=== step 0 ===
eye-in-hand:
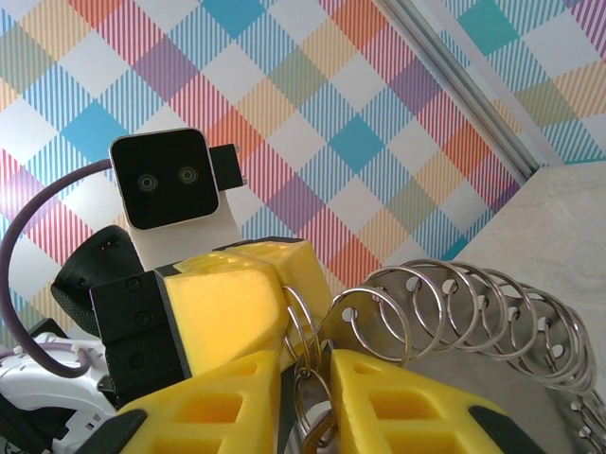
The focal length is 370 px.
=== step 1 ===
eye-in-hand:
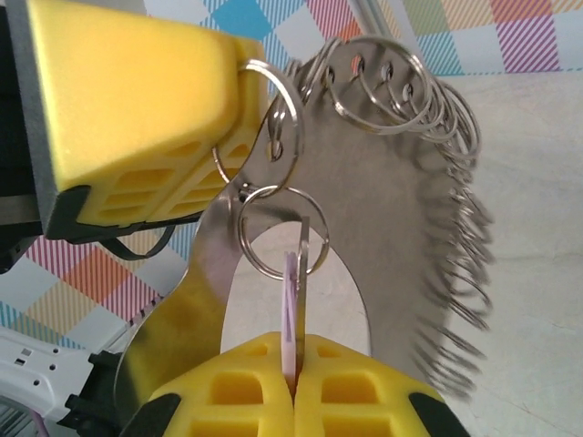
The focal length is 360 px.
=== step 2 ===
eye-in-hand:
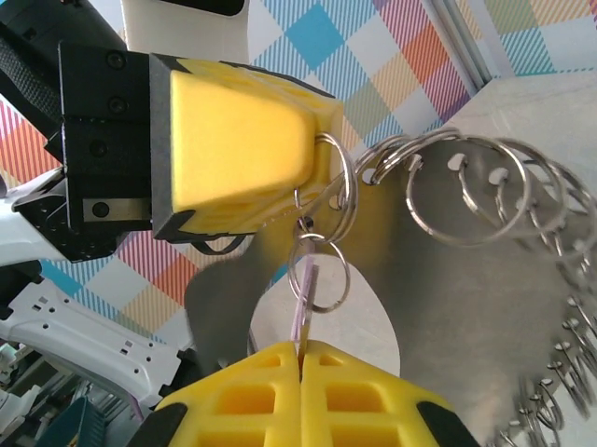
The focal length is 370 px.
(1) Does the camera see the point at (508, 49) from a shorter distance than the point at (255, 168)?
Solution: No.
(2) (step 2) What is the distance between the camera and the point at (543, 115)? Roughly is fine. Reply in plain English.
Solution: That's 57 centimetres.
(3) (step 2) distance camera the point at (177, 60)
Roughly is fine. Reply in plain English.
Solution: Roughly 11 centimetres from the viewpoint.
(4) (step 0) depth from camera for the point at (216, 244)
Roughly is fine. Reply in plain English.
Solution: It's roughly 18 centimetres from the lens.
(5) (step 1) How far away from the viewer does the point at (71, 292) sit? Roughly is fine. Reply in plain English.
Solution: It's about 66 centimetres away.
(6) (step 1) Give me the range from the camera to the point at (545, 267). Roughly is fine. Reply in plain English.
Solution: Around 35 centimetres.
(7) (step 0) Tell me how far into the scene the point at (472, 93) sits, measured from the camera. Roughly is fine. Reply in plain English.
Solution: 76 centimetres, roughly.
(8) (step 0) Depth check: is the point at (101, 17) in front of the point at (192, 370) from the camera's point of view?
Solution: No.
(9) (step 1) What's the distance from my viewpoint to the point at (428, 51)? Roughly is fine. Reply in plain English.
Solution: Looks like 73 centimetres.
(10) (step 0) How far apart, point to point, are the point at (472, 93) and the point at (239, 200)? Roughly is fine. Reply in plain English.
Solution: Approximately 53 centimetres.
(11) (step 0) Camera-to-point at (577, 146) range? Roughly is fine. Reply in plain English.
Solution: That's 67 centimetres.
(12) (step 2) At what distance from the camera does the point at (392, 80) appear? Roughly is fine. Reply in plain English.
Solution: Close to 76 centimetres.
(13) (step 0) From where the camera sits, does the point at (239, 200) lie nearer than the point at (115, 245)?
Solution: No.
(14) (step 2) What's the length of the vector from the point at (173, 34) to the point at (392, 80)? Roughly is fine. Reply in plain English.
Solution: That's roughly 71 centimetres.
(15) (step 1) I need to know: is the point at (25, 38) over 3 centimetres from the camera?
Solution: Yes.
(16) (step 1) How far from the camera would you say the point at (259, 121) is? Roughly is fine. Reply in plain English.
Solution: Its depth is about 6 centimetres.
